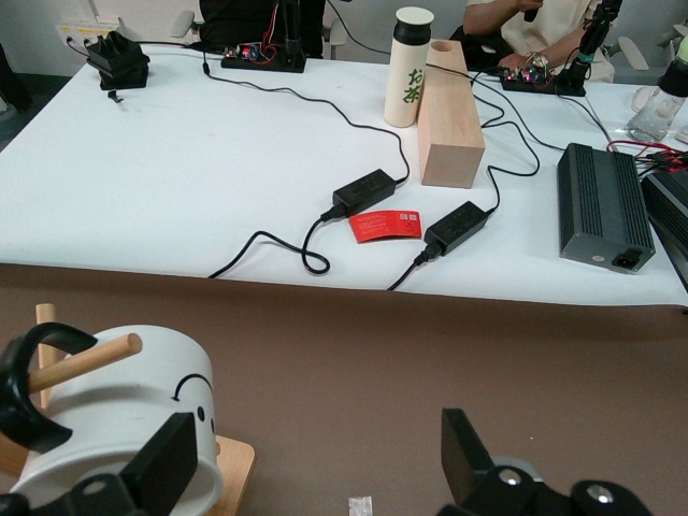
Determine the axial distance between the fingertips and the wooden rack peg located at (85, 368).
approx. 0.7 in

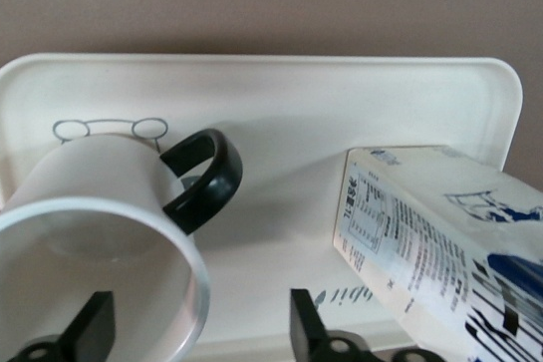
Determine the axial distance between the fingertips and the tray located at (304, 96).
approx. 2.6 in

